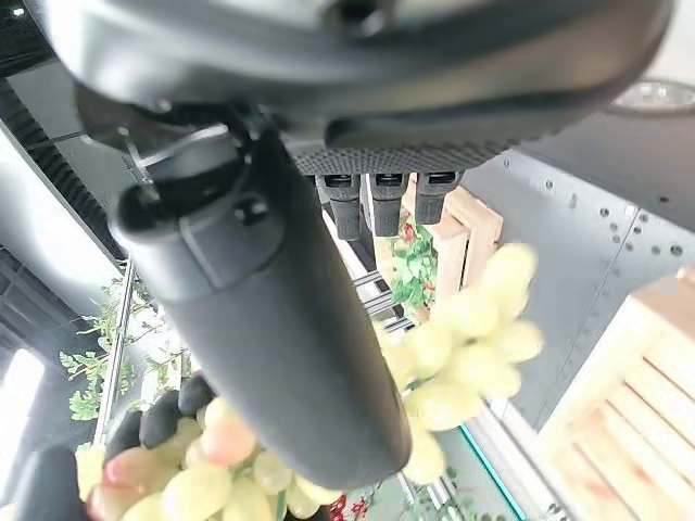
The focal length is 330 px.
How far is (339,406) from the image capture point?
6.2cm

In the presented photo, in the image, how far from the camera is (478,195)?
2.038 feet

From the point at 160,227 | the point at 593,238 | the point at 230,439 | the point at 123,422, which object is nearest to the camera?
the point at 160,227

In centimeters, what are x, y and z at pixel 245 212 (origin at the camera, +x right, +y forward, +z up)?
(-1.5, 4.8, 0.9)

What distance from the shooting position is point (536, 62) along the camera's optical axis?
41mm

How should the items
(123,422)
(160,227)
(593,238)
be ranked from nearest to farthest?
(160,227) → (123,422) → (593,238)

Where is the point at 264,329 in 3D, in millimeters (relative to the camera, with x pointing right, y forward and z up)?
(-13, 52, -9)

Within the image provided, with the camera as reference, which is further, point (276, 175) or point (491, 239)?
point (491, 239)

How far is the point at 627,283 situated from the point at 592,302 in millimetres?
68

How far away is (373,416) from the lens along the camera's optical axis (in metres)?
0.067

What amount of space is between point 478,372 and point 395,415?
0.299 feet

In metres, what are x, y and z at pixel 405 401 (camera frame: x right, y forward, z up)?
(0.027, 0.149, -0.060)

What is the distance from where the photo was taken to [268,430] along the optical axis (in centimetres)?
6.3

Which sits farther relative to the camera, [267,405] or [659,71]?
[659,71]

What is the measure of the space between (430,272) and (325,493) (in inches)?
25.93

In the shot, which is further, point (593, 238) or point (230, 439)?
point (593, 238)

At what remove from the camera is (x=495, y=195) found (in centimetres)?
57.4

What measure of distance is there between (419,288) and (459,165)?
829mm

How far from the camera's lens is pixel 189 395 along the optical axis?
18.8 centimetres

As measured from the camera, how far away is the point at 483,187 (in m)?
0.598

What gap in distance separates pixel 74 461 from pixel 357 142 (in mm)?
208

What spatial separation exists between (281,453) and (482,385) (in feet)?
0.375

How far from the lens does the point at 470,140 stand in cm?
6.2
